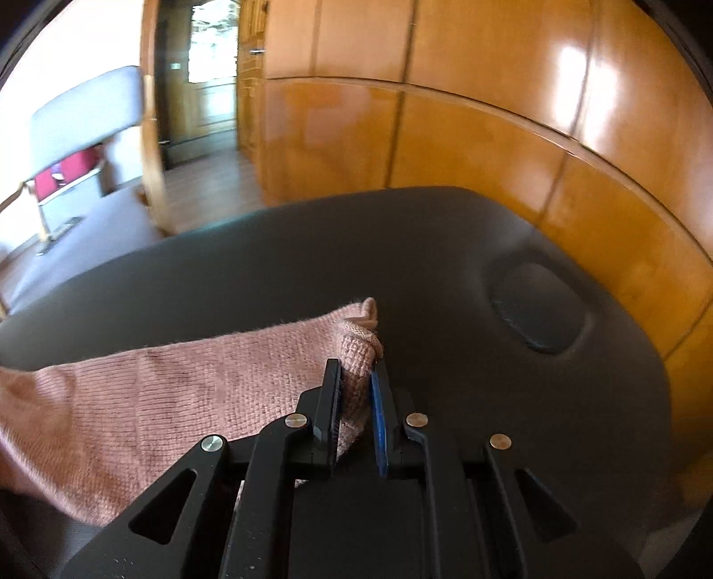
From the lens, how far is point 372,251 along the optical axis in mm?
259

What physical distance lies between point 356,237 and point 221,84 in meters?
3.523

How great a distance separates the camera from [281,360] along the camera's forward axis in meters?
0.157

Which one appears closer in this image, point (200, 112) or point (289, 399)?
point (289, 399)

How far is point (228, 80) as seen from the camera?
226.6 centimetres

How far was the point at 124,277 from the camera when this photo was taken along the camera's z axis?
202 mm

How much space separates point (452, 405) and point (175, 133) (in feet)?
11.753

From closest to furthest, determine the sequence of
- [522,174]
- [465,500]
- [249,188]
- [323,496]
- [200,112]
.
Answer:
1. [465,500]
2. [323,496]
3. [522,174]
4. [249,188]
5. [200,112]

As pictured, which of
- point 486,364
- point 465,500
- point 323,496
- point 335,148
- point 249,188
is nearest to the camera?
point 465,500

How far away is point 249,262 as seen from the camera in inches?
9.01

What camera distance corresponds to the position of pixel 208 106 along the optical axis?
2361mm

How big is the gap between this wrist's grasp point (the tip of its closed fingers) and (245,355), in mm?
73

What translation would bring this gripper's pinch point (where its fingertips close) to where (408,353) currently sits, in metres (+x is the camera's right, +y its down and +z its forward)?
(0.040, 0.002, 0.057)

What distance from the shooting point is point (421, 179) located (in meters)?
0.585

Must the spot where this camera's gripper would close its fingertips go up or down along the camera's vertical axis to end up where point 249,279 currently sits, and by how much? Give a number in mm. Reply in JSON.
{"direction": "up", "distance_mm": 52}

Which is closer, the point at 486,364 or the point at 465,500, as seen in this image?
the point at 465,500

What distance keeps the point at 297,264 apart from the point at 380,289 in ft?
0.242

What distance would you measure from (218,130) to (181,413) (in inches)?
142.83

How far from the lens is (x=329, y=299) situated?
20.9 cm

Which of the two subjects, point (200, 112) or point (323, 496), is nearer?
point (323, 496)

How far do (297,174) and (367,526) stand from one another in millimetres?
1086

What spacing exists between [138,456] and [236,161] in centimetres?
244.6

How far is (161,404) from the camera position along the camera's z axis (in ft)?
0.415

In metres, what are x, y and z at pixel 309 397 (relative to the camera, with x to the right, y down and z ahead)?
(-0.014, 0.033, 0.088)

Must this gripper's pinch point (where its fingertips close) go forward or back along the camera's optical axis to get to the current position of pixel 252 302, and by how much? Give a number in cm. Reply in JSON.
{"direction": "forward", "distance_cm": 7.0}

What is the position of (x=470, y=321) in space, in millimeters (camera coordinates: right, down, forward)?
(99, 19, 212)

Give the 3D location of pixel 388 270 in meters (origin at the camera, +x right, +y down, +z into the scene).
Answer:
(0.034, -0.025, 0.243)
